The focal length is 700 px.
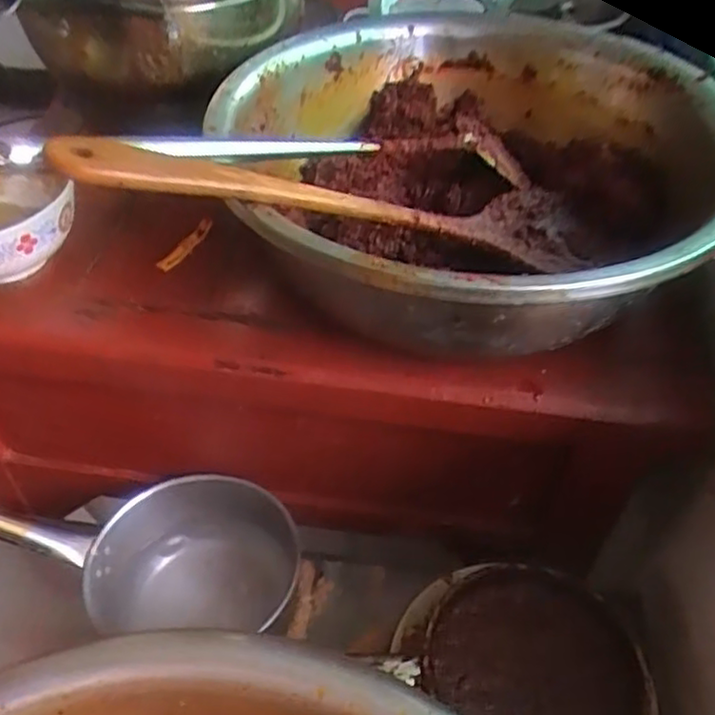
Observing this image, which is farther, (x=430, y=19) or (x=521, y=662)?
(x=430, y=19)

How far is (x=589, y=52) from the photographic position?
0.575m

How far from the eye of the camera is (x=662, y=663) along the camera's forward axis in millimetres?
526

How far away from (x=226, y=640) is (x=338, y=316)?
0.217 m

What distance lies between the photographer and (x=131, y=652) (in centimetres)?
40.8

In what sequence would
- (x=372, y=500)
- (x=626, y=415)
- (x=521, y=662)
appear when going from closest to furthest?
(x=626, y=415) → (x=521, y=662) → (x=372, y=500)

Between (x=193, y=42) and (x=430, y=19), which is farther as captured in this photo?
(x=430, y=19)

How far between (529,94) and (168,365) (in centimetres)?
38.6

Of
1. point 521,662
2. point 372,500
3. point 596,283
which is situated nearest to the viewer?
point 596,283

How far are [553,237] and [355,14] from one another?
35.7 centimetres

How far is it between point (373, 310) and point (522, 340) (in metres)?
0.095

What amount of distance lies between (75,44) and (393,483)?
41.5 centimetres

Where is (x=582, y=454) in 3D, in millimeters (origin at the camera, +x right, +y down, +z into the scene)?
(160, 69, 500)

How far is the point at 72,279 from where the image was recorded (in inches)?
21.03

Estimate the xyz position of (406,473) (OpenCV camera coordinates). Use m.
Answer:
(0.039, 0.093, 0.549)

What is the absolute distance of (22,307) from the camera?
0.524 m

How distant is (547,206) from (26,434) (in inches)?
18.15

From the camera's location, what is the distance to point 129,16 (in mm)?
482

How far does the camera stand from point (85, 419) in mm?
555

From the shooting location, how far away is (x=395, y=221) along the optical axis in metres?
0.456

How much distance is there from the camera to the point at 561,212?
1.737 feet

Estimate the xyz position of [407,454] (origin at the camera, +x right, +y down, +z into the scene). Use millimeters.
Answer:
(38, 74, 530)
